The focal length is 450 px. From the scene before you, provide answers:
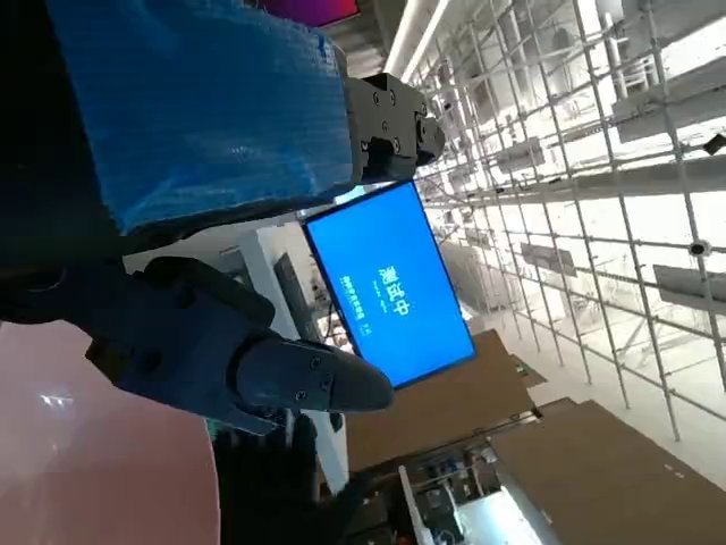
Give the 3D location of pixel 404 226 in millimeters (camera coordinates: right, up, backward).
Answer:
(122, 139, -1268)

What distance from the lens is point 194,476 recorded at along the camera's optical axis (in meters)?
0.31

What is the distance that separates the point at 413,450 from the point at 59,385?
320.7 cm

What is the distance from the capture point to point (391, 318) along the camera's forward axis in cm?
129.9

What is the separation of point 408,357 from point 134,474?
3.483 feet

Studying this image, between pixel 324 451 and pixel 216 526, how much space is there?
91.0 centimetres

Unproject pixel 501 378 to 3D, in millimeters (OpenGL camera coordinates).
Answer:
(1110, -815, -3507)

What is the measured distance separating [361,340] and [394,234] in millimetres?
320

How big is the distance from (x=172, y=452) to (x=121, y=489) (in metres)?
0.04

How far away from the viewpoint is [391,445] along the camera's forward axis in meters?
3.22

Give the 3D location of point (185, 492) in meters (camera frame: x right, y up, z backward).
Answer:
(-0.120, -0.148, -0.301)

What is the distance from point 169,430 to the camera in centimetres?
31.4

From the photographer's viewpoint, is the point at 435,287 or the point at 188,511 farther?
the point at 435,287

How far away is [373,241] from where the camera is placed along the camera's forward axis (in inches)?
49.97

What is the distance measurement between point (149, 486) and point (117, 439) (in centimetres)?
3.8

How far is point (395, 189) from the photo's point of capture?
1.25 m

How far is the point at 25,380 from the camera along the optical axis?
0.823ft

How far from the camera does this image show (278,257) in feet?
4.01

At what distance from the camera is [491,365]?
356.8 cm

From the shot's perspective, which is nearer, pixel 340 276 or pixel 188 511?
pixel 188 511
